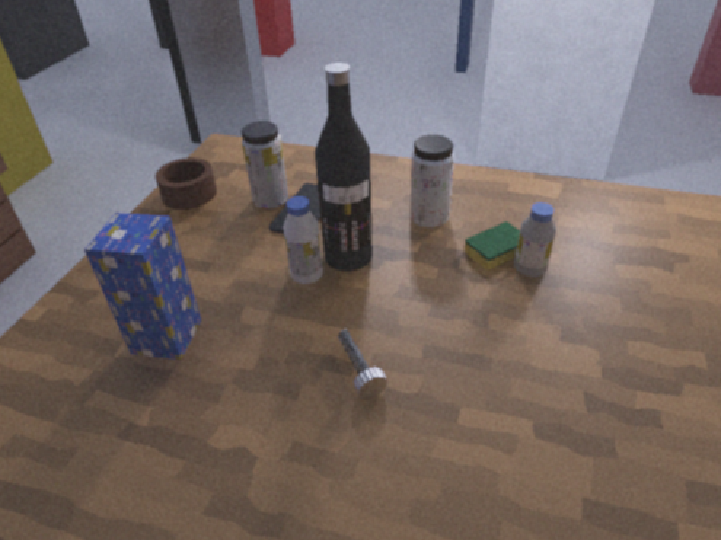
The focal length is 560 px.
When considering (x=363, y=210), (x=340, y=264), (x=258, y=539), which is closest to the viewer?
(x=258, y=539)

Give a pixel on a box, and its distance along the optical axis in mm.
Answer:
[146,284], 642 mm

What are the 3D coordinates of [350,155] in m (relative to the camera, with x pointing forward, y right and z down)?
(0.721, -0.013, -0.150)

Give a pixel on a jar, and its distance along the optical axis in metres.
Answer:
[264, 163], 0.910 metres

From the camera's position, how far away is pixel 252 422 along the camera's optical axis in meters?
0.66

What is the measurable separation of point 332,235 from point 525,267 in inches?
11.18

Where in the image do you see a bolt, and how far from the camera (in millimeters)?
(367,377), 652 millimeters

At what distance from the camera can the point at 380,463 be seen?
614mm

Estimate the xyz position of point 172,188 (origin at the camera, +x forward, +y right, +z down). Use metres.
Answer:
(0.953, -0.322, -0.140)

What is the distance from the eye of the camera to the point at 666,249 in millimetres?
861

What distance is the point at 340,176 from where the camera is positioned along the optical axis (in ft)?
2.41

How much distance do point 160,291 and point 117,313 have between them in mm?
74

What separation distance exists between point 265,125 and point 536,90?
4.858 ft

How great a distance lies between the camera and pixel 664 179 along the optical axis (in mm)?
2225

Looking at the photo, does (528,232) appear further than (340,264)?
No

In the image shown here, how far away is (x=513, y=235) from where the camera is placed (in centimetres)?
85.9

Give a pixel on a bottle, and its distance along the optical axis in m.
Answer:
[302, 242], 0.777 m

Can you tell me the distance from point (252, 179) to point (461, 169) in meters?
0.39

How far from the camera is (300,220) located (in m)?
0.76

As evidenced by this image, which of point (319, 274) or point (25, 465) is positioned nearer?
point (25, 465)

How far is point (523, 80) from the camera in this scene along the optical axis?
6.749ft
